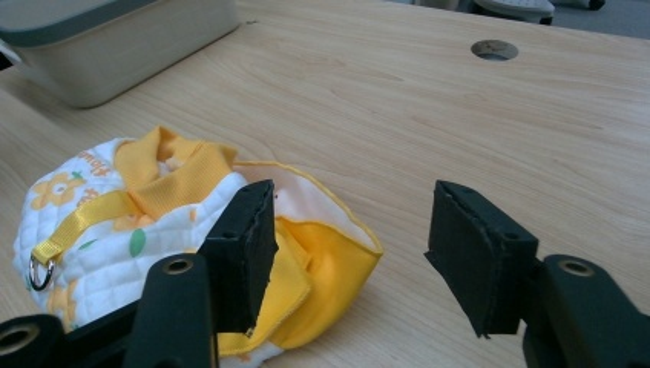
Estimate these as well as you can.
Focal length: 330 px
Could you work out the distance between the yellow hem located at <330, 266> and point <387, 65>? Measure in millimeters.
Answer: ~268 millimeters
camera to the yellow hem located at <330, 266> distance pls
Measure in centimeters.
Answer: 18.2 centimeters, roughly.
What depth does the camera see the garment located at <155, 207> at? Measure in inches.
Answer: Estimated at 7.3 inches.
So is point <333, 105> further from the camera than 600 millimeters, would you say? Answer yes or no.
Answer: No.
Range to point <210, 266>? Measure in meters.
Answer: Point <210, 266> sits about 0.072 meters away.
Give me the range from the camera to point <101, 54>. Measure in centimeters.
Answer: 34.3 centimeters or so.
